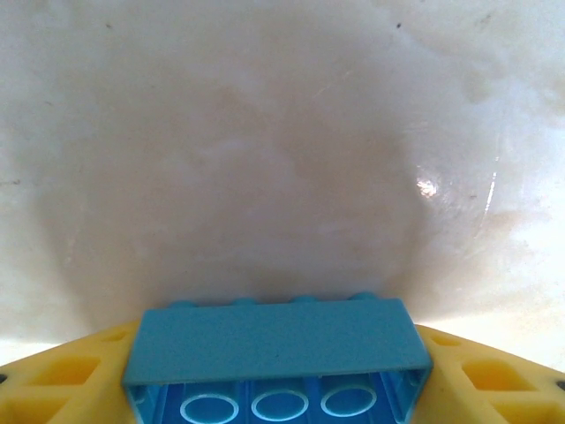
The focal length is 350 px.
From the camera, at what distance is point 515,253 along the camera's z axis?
89mm

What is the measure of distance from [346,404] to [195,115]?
0.239ft

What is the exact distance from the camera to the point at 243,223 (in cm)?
7.8

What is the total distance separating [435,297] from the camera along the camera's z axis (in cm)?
9.6

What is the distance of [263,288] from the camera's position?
89 millimetres

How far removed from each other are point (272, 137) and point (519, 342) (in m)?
0.105

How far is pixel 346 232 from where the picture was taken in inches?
3.22

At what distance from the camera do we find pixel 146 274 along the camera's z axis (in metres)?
0.084

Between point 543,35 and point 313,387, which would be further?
point 313,387

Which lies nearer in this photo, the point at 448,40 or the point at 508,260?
the point at 448,40

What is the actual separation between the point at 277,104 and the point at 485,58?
39mm

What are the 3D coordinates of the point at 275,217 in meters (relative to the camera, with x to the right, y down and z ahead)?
(0.000, 0.001, 0.078)

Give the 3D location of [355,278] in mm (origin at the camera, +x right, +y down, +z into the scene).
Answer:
(20, 16, 90)

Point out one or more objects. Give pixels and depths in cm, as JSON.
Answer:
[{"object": "long blue brick", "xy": [274, 340], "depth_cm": 7.4}]

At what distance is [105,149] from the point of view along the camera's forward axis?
0.067 metres

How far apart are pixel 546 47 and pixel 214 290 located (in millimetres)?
86

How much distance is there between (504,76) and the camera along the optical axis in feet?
0.213
